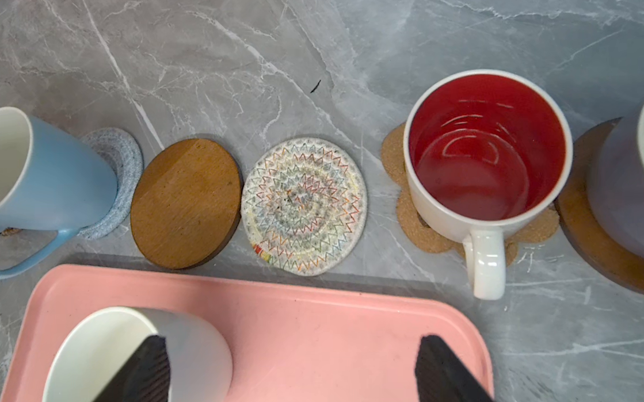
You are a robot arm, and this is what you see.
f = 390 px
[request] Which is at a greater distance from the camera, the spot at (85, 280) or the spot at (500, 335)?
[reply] The spot at (85, 280)
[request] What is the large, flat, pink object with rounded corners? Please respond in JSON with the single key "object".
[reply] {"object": "tray"}
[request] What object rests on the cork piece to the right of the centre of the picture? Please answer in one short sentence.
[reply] It is a white mug with a red interior.
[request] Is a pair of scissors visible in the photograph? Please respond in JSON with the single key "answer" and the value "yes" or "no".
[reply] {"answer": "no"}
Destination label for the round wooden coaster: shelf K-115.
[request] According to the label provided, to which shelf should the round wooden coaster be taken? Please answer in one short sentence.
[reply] The round wooden coaster should be taken to shelf K-115.
